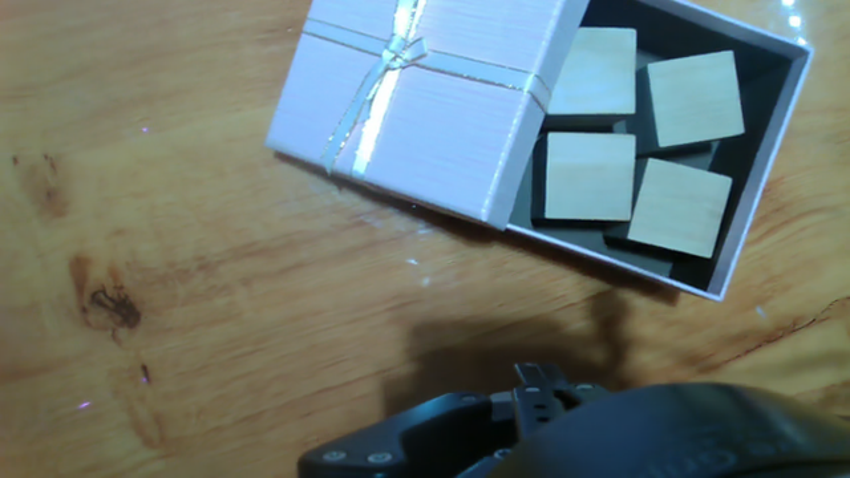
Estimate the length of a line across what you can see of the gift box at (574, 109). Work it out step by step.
Actual size ≈ 27.1 cm
Edges: (306, 22), (768, 173)
Size in the image = sqrt((768 - 306)^2 + (173 - 22)^2) = 486 px
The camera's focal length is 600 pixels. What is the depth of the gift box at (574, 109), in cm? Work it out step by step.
Depth = focal length * actual size / size in the image = 600 * 27.1 / 486 = 33.5 cm
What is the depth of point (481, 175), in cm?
29.7
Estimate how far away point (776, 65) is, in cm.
35.1
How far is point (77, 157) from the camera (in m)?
0.382
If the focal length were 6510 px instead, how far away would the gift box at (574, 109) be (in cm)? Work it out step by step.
Depth = focal length * actual size / size in the image = 6510 * 27.1 / 486 = 363.0 cm
